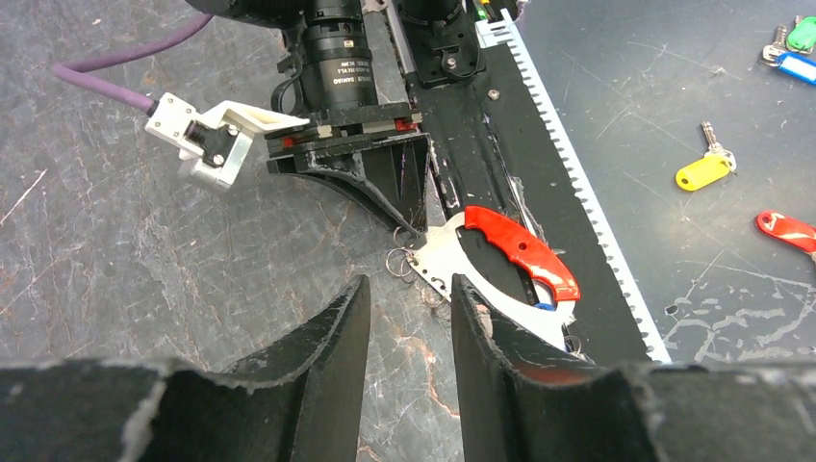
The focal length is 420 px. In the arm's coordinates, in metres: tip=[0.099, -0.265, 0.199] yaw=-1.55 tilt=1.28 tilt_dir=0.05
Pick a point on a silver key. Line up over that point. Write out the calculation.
Silver key: at (715, 148)
Going straight down, the gripper lands at: (436, 350)
Error right in the image: about 0.256 m
Error up in the image: about 0.171 m
Image right, in the arm's axes = (cos(yaw), sin(yaw)) = (cos(-1.55), sin(-1.55)) = (0.021, -1.000)
Image up, in the arm's axes = (-sin(yaw), cos(yaw)) = (1.000, 0.021)
Move = error right * image right + error up * image up = 0.256 * (0.021, -1.000) + 0.171 * (1.000, 0.021) = (0.176, -0.252) m
New position = tip + move = (0.099, -0.265) + (0.176, -0.252) = (0.275, -0.517) m
Distance to move = sqrt(0.176^2 + (-0.252)^2) = 0.307 m
Lined up to begin with (within 0.02 m)? 0.307 >= 0.02, so no
